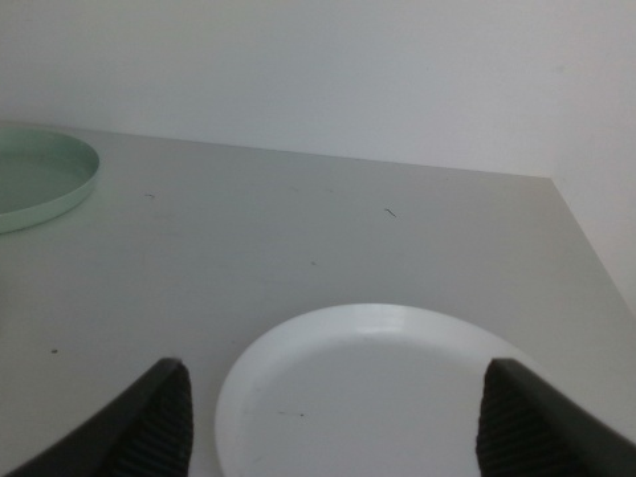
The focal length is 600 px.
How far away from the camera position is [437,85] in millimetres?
614

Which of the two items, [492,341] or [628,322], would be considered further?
[628,322]

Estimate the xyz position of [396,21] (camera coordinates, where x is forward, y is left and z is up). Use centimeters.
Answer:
(58.4, -7.6, 21.0)

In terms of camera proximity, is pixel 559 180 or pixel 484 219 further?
pixel 559 180

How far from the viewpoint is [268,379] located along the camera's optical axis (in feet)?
1.136

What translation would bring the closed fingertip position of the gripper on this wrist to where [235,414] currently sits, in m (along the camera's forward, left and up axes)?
(0.198, 0.048, -0.061)

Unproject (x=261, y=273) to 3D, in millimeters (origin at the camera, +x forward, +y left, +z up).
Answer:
(450, 42, -26)

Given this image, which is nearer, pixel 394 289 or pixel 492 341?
pixel 492 341

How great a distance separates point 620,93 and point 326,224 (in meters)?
0.333

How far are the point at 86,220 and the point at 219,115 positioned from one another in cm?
21.2

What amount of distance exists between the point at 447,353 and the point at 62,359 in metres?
0.233

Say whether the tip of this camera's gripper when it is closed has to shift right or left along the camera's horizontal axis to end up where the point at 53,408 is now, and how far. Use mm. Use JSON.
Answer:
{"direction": "left", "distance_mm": 146}

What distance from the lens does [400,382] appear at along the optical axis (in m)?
0.357

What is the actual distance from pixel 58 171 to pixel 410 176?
1.137ft

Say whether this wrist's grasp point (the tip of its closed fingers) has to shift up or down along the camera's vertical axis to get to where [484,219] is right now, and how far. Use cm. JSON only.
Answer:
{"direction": "up", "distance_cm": 4.9}

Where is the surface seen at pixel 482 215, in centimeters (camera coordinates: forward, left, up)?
(56.9, -15.6, 2.2)

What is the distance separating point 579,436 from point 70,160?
57.5cm

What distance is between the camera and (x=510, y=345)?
37.2 centimetres

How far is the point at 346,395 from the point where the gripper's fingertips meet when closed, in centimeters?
23.3

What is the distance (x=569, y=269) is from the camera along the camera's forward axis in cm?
49.7

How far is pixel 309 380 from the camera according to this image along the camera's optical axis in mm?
350

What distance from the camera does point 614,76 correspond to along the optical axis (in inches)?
23.52

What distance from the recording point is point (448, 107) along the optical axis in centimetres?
62.6

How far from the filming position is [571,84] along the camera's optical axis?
0.605m

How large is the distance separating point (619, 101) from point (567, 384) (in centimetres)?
36.2

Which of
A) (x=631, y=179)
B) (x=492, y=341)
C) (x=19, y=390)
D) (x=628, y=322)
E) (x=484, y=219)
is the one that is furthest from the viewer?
(x=631, y=179)

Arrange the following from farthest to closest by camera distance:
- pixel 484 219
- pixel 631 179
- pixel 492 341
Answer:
pixel 631 179
pixel 484 219
pixel 492 341
